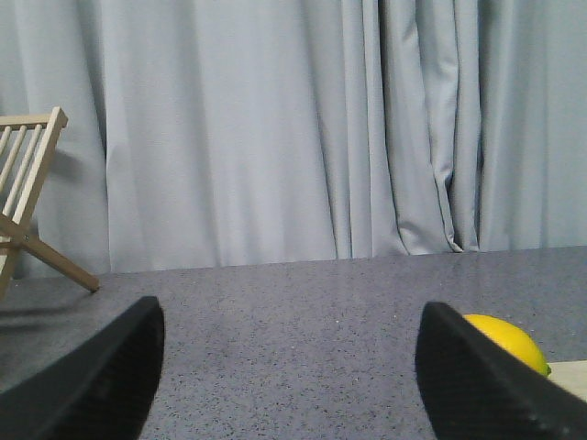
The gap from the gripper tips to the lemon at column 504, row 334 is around 31.4 cm.
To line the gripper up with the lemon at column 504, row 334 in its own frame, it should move 17.4 cm to the right and 15.8 cm down.
